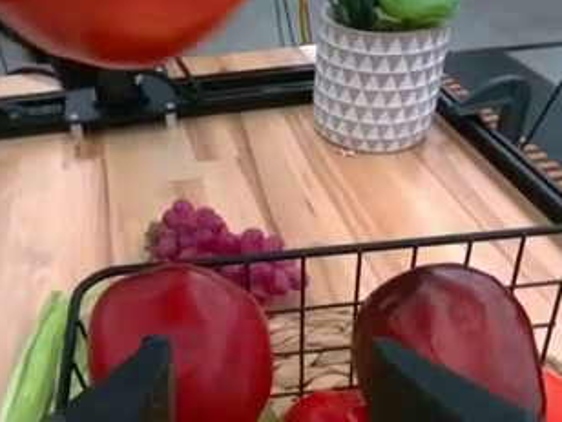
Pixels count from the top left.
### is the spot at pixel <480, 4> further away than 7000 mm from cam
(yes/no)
No.

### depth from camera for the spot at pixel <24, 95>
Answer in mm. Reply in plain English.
Roughly 697 mm from the viewpoint.

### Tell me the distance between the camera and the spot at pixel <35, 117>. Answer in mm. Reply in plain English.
Around 656 mm.

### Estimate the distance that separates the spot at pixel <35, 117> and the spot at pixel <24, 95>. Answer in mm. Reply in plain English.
Estimated: 62 mm.

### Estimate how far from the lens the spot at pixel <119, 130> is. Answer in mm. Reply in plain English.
About 674 mm from the camera.

